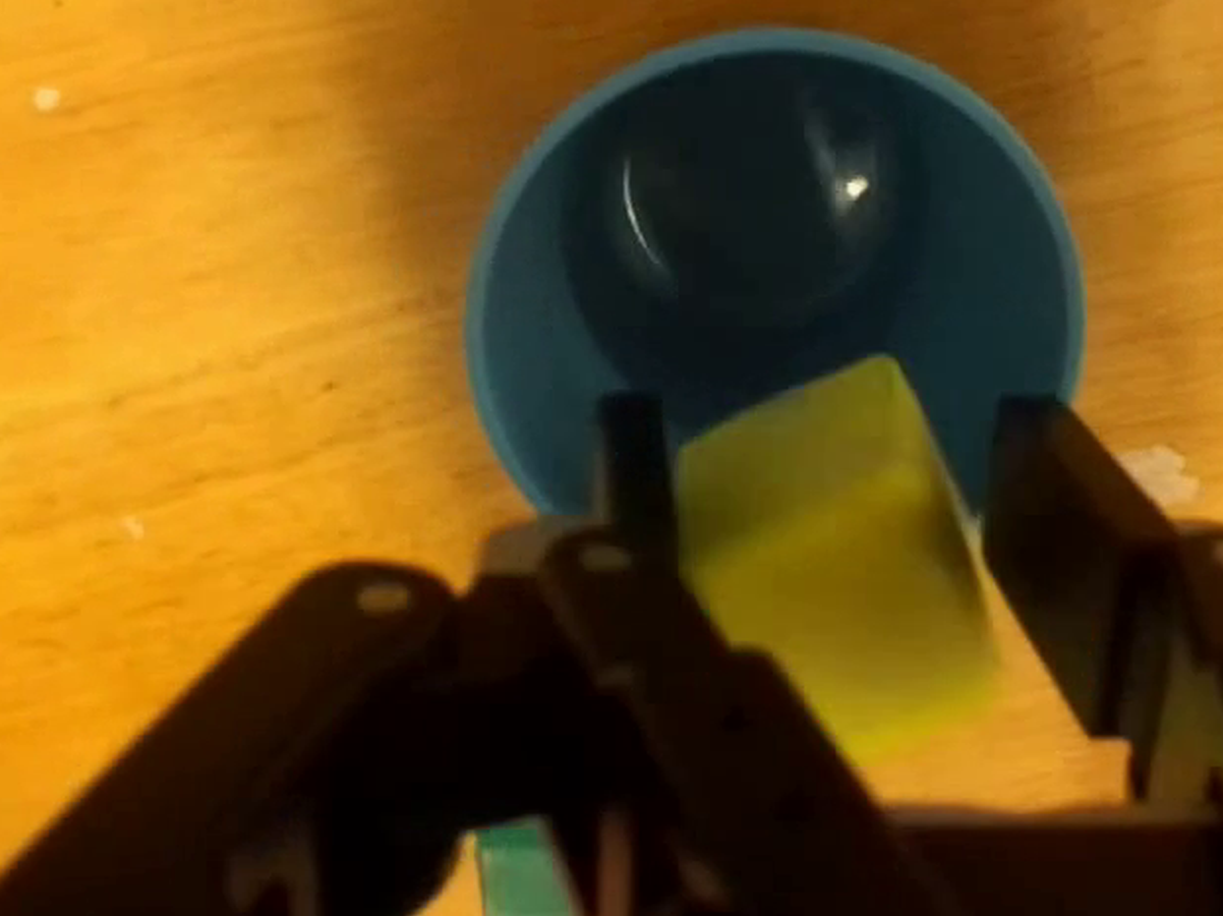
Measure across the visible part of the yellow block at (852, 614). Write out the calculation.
Physical size ≈ 4.2 cm
Opposite edges: (765, 402), (906, 746)
Size in pixels = √((906 − 765)² + (746 − 402)²) = 372 px
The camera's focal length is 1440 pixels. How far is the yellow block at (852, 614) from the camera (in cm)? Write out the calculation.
Distance = focal length × physical size ÷ size in pixels = 1440 × 4.2 ÷ 372 = 16.3 cm
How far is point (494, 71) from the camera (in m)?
0.265
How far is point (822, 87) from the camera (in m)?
0.258
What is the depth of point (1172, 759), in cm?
11.4
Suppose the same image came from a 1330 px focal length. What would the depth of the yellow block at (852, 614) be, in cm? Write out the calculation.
Distance = focal length × physical size ÷ size in pixels = 1330 × 4.2 ÷ 372 = 15.0 cm
